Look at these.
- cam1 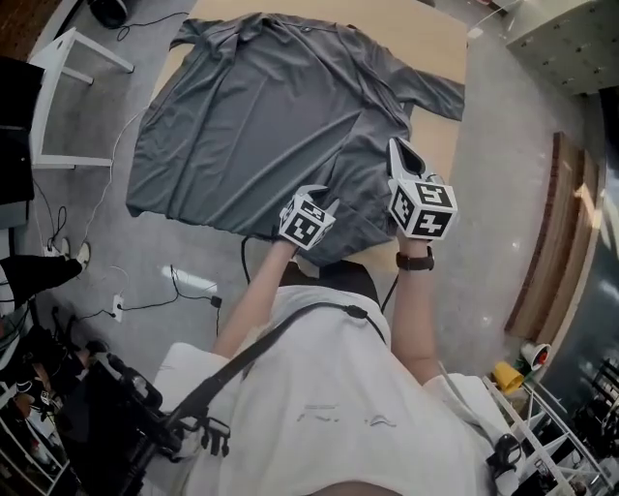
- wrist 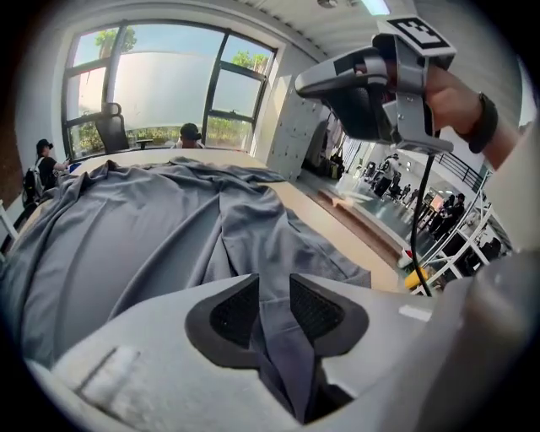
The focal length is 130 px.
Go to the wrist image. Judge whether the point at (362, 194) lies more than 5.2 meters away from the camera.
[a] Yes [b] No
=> b
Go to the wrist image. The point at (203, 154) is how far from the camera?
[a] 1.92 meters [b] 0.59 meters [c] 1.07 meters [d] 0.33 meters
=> b
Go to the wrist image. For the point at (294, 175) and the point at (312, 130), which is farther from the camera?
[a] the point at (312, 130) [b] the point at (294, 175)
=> b
